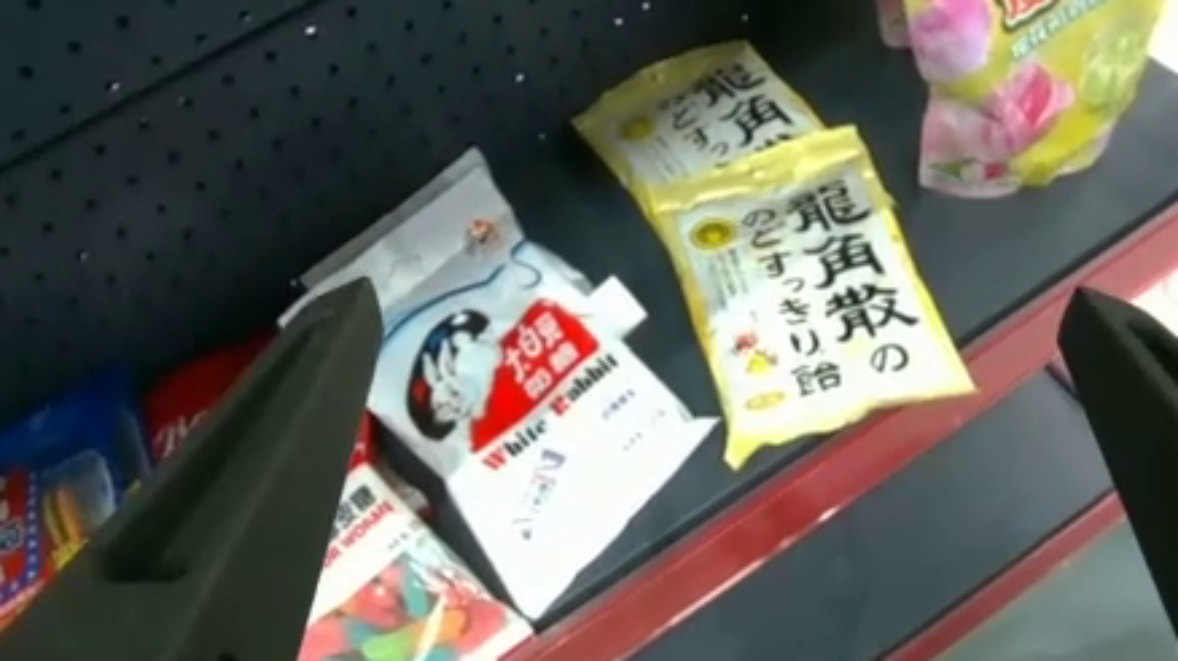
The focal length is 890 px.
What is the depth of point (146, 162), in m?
0.47
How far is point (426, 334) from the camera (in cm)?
48.1
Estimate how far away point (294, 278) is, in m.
0.57
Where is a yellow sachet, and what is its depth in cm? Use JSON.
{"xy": [827, 342], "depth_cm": 47.1}
